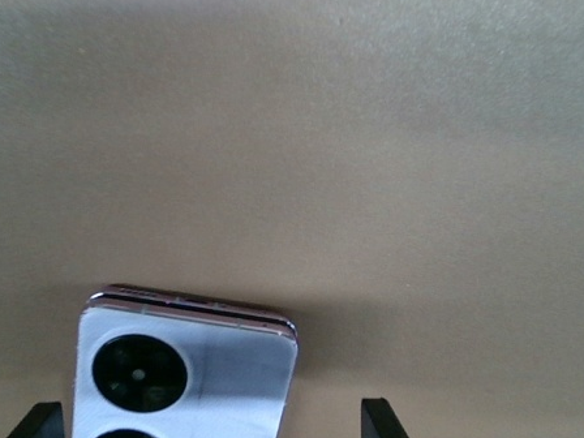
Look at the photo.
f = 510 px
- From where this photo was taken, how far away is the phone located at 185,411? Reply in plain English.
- The depth is 172 millimeters.
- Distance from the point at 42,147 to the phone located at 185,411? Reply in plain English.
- Close to 101 millimeters.
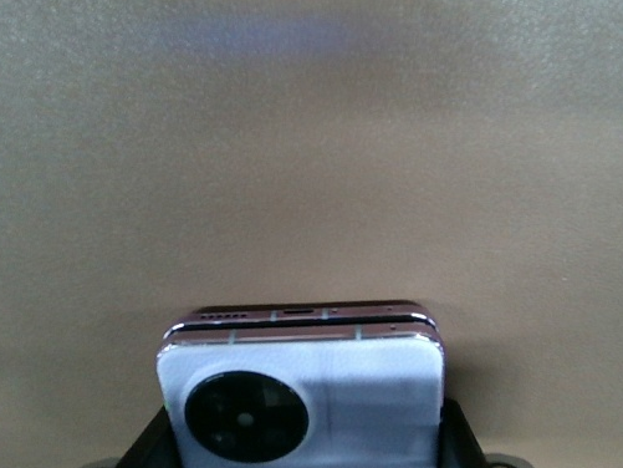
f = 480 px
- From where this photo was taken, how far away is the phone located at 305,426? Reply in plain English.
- The depth is 127 millimeters.
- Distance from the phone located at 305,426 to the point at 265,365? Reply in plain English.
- Close to 21 millimeters.
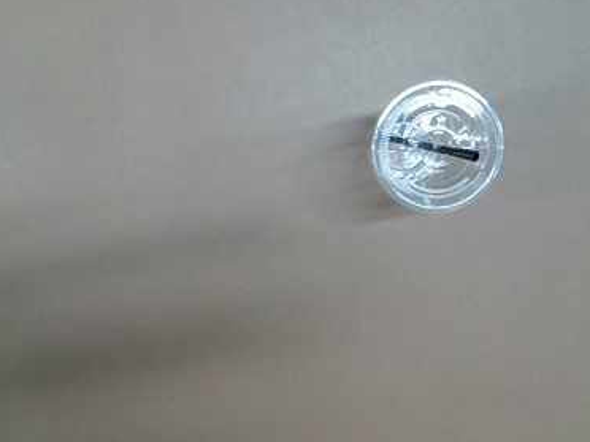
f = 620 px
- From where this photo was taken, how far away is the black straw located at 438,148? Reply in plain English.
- The depth is 462 millimeters.
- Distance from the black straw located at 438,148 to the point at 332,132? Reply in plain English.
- Close to 158 millimeters.
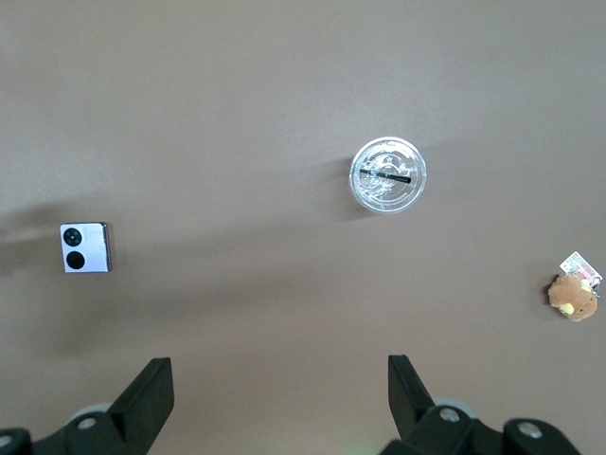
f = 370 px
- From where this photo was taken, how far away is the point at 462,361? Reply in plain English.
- The depth is 656 millimeters.
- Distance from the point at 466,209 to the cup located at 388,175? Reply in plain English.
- Close to 223 millimeters.
